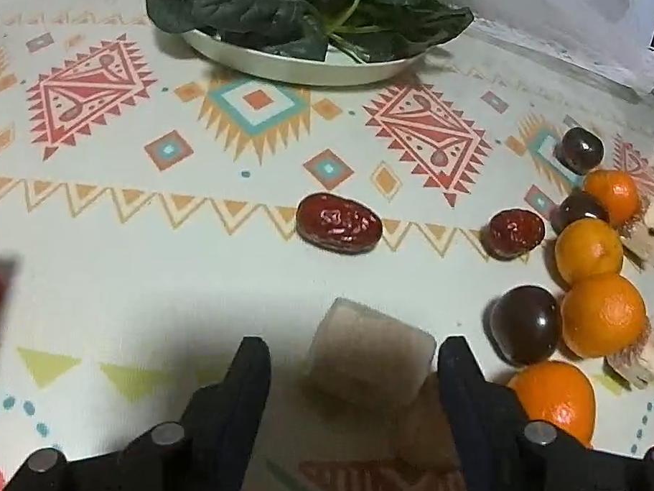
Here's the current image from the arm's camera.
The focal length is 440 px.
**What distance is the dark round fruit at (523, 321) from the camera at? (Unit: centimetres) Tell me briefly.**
Estimated at 14.0 centimetres.

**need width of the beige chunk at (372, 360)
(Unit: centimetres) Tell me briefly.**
About 3.1 centimetres, judging by the image.

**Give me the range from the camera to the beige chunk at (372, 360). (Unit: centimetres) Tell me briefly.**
Somewhere near 10.9 centimetres.

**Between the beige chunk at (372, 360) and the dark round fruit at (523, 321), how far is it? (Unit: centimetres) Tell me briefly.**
Just about 6.1 centimetres.

